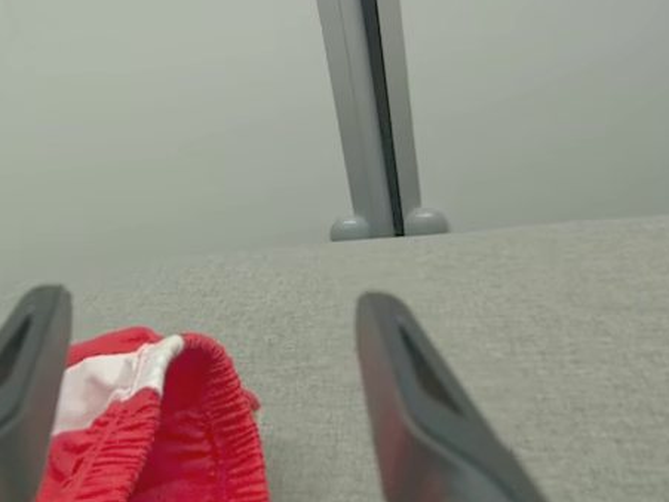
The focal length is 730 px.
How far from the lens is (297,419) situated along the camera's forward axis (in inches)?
10.77

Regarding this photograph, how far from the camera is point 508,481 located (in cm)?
7.7

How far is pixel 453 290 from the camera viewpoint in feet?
1.15

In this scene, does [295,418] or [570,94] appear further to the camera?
[570,94]

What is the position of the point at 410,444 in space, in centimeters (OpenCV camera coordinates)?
(0.8, 2.2, 8.3)

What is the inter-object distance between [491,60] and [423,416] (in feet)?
1.96

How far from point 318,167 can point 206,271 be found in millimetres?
305

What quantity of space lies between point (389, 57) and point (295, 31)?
85 millimetres

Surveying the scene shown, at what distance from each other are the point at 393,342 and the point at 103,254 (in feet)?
2.41

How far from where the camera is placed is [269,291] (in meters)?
0.38

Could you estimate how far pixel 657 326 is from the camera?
302 mm

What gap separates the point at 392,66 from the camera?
2.151 feet

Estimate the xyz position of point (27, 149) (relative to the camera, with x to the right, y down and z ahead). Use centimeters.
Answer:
(-32.5, -11.0, 73.6)

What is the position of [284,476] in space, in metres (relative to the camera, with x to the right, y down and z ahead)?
(-0.017, 0.077, 0.248)

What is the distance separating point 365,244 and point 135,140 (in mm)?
383

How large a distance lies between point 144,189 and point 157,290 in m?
0.37

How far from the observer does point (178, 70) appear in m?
0.68

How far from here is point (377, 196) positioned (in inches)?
28.46

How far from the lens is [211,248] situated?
76.4cm
